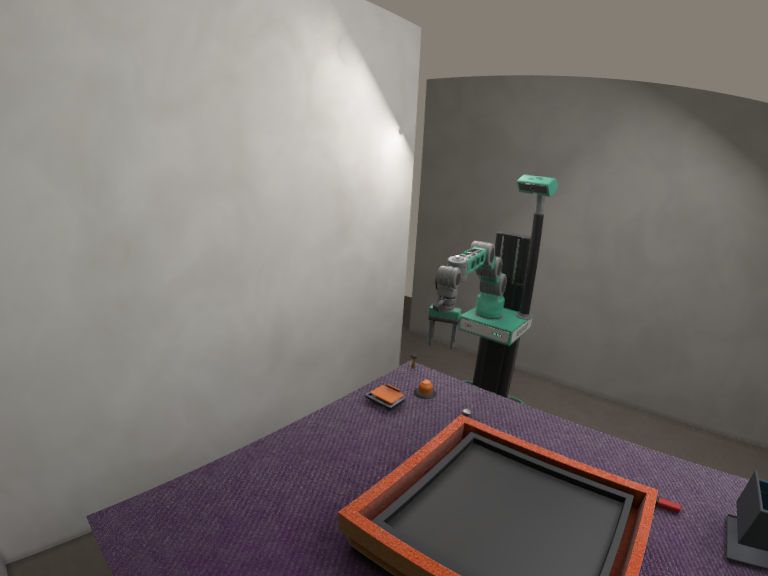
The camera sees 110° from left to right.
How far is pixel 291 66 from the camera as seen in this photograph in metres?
1.639

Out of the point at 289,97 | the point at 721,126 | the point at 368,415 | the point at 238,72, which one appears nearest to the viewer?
the point at 368,415

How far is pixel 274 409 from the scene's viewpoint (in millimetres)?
2078

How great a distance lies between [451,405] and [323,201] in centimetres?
122.2

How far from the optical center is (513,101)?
9.087 feet

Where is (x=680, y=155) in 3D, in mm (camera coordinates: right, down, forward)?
(2004, -896, 2067)

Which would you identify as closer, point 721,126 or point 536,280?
point 721,126

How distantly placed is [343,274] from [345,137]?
77.0 cm

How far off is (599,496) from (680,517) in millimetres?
316

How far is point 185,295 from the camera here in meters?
1.536

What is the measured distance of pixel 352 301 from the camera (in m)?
2.386

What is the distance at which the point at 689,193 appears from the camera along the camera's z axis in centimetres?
208.5

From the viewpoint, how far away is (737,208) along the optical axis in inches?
73.64

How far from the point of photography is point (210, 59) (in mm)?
1332

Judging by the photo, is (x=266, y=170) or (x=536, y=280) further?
(x=536, y=280)

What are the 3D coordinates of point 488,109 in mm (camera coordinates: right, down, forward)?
(843, -1440, 2920)

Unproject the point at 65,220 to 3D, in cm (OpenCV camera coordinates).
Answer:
(-111.7, -23.7, 107.1)

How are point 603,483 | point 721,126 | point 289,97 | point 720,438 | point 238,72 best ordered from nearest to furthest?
1. point 603,483
2. point 238,72
3. point 289,97
4. point 721,126
5. point 720,438

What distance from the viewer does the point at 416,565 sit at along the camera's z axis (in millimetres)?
616

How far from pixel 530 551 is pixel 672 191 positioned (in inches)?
100.04

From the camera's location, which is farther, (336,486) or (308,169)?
(308,169)

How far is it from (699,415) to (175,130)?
3668 mm

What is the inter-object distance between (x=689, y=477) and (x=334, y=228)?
197.5 cm
